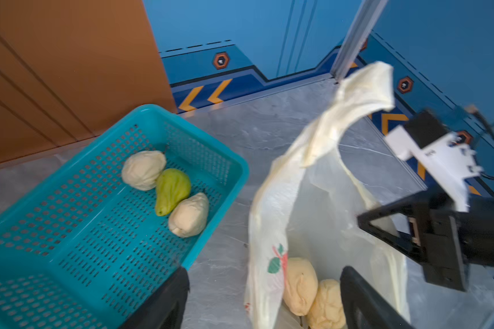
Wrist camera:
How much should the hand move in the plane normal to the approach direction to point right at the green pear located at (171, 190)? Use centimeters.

17.9 cm left / 11.3 cm down

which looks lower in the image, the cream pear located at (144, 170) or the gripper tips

the gripper tips

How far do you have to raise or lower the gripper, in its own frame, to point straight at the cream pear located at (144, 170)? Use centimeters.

8.2 cm down

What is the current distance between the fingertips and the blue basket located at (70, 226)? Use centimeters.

43.3 cm

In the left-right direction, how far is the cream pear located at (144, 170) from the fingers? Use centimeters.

23.3 cm left

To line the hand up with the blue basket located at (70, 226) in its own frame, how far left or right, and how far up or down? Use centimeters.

35.0 cm left / 15.5 cm down

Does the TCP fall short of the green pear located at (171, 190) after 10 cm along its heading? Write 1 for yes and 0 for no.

1

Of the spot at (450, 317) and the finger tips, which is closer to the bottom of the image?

the spot at (450, 317)

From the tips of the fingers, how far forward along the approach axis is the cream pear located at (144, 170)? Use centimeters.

26.8 cm

